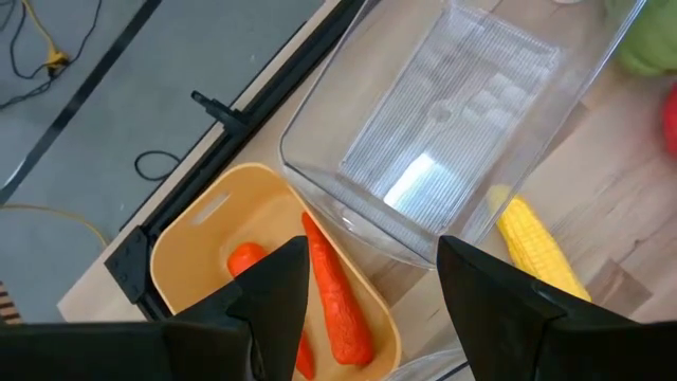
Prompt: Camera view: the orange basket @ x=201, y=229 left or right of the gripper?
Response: Left

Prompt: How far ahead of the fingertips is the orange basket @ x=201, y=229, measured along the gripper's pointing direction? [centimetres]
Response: 19.5 cm

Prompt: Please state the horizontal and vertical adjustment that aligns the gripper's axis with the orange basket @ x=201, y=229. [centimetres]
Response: 14.3 cm to the left, 8.5 cm down

